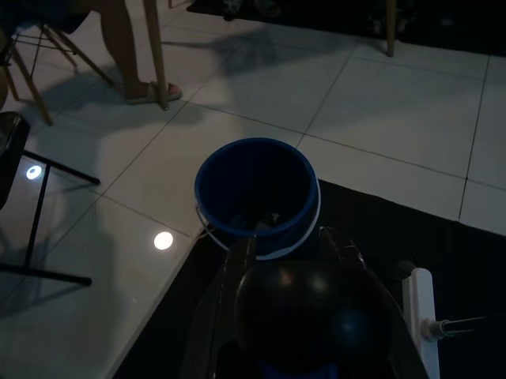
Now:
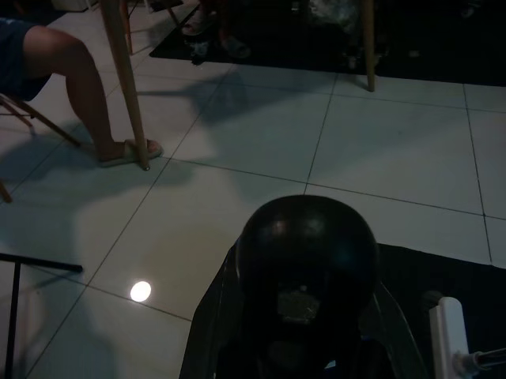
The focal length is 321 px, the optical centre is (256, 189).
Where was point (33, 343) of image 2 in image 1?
[55, 231]
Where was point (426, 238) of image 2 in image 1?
[403, 192]
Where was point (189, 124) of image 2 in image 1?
[209, 73]
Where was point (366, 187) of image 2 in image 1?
[359, 143]
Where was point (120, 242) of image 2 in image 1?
[133, 165]
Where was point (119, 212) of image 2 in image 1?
[136, 142]
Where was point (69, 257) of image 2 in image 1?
[91, 171]
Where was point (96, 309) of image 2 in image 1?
[106, 214]
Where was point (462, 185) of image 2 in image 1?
[453, 150]
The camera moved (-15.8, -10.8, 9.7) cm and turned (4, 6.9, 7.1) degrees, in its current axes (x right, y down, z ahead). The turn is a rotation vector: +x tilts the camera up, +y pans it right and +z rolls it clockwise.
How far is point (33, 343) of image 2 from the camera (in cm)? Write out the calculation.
Match in image 1: (55, 231)
Lens distortion: small
Without the rotation = (55, 231) rotated by (-4, -6.9, -7.1) degrees = (2, 289)
Disparity in y = 289 - 343 = -54 px
Pixels from centre = 289 - 189 = 100 px
Depth = (focal length * move down - pixels from centre * move ahead) / disparity = (321 * (-10.8) - 100 * 9.7) / (-54) = (-3466.8 - 970) / (-54) = -4436.8 / (-54) = 82.2 cm
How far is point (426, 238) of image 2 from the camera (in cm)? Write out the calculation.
Match in image 1: (403, 192)
Lens distortion: small
Without the rotation = (403, 192) rotated by (-4, -6.9, -7.1) degrees = (359, 199)
Disparity in x = 359 - 426 = -67 px
Pixels from centre = 359 - 256 = 103 px
Depth = (focal length * move right - pixels from centre * move ahead) / disparity = (321 * (-15.8) - 103 * 9.7) / (-67) = (-5071.8 - 999.1) / (-67) = -6070.9 / (-67) = 90.6 cm
